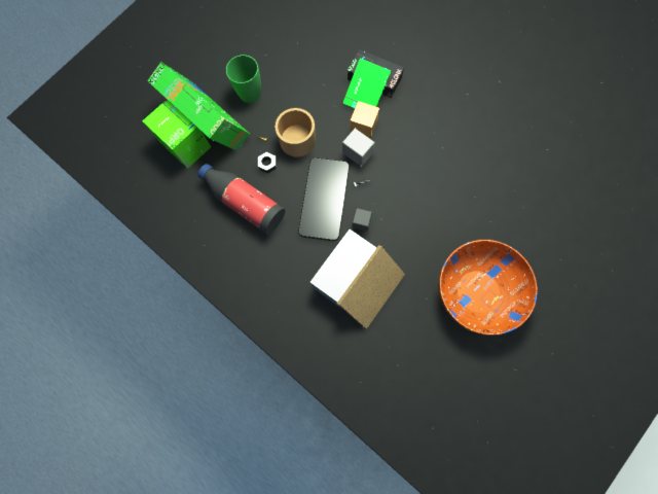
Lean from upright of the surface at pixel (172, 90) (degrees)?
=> 71
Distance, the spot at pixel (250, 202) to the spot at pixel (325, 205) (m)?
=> 0.14
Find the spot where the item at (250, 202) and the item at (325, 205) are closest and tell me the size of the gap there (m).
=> 0.03
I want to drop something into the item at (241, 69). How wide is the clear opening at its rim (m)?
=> 0.06
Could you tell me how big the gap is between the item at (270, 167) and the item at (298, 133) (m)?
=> 0.02
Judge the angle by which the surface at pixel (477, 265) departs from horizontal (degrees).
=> 31
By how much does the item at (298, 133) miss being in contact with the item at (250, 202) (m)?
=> 0.10
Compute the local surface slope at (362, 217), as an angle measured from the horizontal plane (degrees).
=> 0
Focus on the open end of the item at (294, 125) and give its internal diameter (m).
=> 0.06
